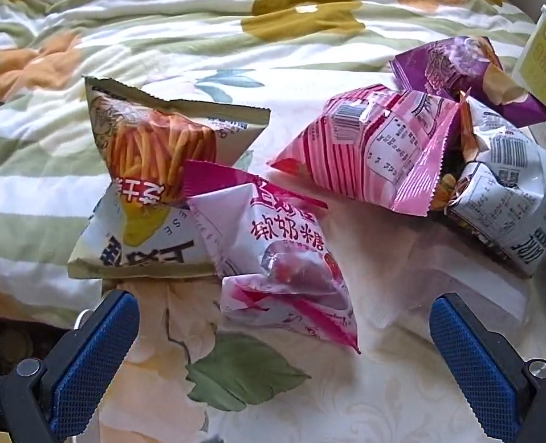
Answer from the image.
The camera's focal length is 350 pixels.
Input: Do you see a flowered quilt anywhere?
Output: Yes
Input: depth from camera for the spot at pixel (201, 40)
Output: 60.6 cm
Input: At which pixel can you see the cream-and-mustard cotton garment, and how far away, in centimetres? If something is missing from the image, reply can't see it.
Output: can't see it
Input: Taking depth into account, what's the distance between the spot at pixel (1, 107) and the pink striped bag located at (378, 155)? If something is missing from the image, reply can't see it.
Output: 69.4 cm
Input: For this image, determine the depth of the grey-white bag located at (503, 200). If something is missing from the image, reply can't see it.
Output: 17.7 cm
